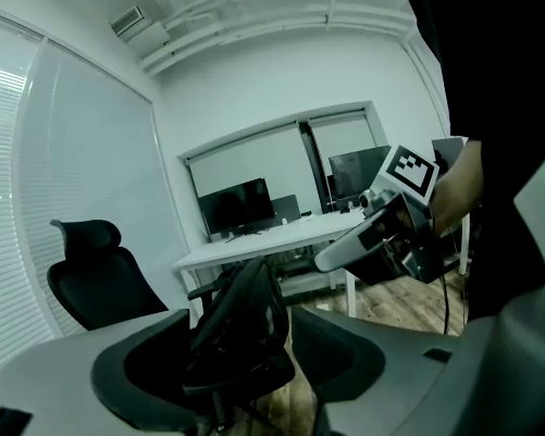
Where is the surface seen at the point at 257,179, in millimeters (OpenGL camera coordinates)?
(-132, 345, -1465)

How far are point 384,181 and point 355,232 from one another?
0.071 metres

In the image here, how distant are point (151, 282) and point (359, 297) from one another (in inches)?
69.88

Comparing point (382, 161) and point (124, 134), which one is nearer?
point (124, 134)

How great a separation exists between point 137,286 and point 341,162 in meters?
1.732

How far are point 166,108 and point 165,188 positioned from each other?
121.5cm

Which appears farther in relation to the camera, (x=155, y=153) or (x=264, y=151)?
(x=264, y=151)

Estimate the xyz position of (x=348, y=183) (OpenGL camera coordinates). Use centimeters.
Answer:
(69.4, 31.7, -146.3)

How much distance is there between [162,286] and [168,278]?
9.5cm

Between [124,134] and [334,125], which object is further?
[334,125]

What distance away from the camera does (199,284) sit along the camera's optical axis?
147.4 centimetres

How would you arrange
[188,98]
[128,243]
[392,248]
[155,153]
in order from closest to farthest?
[392,248]
[128,243]
[155,153]
[188,98]

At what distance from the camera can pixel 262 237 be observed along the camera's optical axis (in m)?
1.335

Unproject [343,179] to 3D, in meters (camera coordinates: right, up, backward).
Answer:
(0.640, 0.343, -1.457)

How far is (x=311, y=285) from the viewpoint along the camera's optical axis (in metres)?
1.864

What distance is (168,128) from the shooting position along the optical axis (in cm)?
159.2

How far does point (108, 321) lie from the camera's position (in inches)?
14.64

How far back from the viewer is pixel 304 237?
1.073 meters

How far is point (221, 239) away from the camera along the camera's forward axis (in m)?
1.724

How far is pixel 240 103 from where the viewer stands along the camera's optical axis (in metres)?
1.640

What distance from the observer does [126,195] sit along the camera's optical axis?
85.0 cm

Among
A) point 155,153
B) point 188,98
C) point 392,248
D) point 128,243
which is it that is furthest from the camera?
point 188,98

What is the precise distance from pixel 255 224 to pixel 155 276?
40.34 inches
